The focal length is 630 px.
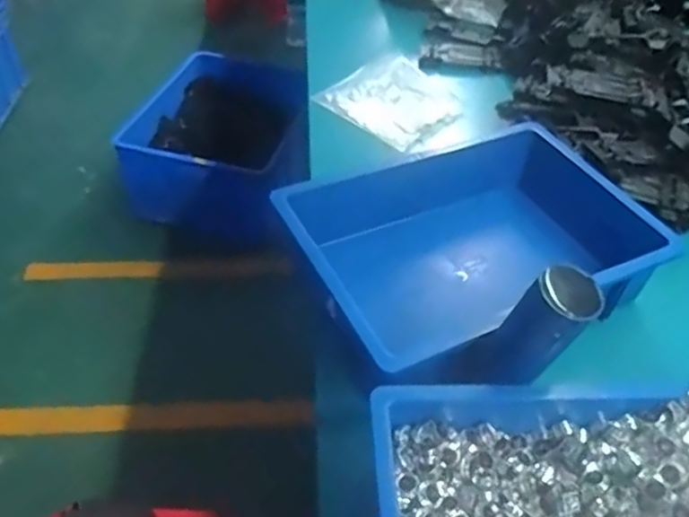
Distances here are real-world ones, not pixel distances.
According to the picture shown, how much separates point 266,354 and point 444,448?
144.8 centimetres

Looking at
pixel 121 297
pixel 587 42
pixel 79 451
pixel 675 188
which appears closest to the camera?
pixel 675 188

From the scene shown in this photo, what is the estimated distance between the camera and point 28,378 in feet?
5.739

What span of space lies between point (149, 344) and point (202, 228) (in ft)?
1.350

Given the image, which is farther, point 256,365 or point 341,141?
point 256,365

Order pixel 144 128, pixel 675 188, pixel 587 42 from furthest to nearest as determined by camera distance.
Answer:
1. pixel 144 128
2. pixel 587 42
3. pixel 675 188

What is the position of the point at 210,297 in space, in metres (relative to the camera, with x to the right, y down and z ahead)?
(-0.418, 0.122, 1.951)

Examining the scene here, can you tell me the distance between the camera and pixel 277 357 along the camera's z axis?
2.041 m

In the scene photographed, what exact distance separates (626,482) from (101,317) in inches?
62.33

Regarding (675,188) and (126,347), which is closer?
(675,188)

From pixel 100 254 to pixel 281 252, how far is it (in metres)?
0.582

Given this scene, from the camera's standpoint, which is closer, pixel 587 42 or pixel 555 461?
pixel 555 461

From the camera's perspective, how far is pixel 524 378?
678 millimetres

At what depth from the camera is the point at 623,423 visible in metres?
0.642

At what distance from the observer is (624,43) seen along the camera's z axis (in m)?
1.191

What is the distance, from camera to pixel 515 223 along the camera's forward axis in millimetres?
1059

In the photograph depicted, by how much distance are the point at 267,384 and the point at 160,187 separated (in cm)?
71.5

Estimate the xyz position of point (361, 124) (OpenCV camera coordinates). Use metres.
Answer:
(0.031, -0.252, 1.175)

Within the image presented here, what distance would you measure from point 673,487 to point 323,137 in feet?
2.726

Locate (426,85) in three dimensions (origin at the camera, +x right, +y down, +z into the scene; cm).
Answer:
(17.4, -36.5, 132.5)

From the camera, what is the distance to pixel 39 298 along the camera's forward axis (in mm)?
1835

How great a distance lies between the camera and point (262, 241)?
77.59 inches

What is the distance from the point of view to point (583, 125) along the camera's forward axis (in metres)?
1.083
